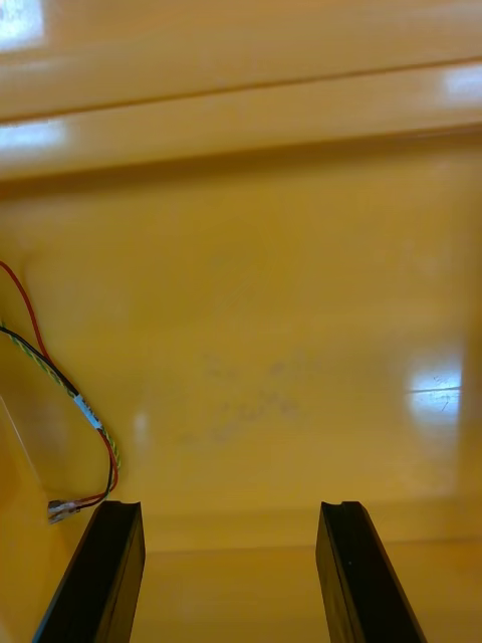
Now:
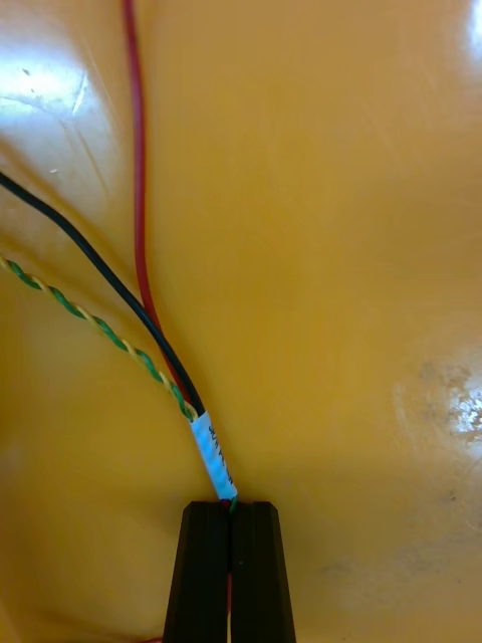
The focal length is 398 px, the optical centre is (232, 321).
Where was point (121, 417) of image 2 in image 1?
[85, 372]
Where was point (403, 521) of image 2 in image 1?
[208, 416]
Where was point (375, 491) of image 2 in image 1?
[194, 403]
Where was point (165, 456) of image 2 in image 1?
[105, 389]
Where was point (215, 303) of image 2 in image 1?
[121, 328]
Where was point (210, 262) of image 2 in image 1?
[118, 313]
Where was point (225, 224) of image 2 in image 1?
[122, 300]
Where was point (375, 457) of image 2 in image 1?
[191, 388]
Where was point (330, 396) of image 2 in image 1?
[169, 363]
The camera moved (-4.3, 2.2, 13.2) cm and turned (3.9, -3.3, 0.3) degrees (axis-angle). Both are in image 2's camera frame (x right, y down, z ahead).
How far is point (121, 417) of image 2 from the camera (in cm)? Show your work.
Same point in image 1: (85, 372)
Lens distortion: small
Without the rotation = (85, 372) rotated by (-3.9, 3.3, -0.3) degrees = (109, 399)
Disparity in y = 399 - 417 = -18 px
Pixels from centre = 399 - 321 = 78 px
Depth = (focal length · move down - pixels from centre · move ahead) / disparity = (398 · 2.2 - 78 · 13.2) / (-18) = (875.6 - 1029.6) / (-18) = -154 / (-18) = 8.6 cm
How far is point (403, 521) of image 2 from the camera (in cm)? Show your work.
Same point in image 1: (208, 416)
Lens distortion: small
Without the rotation = (208, 416) rotated by (-3.9, 3.3, -0.3) degrees = (231, 445)
Disparity in x = 231 - 403 = -172 px
Pixels from centre = 231 - 232 = -1 px
Depth = (focal length · move right - pixels from centre · move ahead) / disparity = (398 · (-4.3) - (-1) · 13.2) / (-172) = (-1711.4 - (-13.2)) / (-172) = -1698.2 / (-172) = 9.9 cm
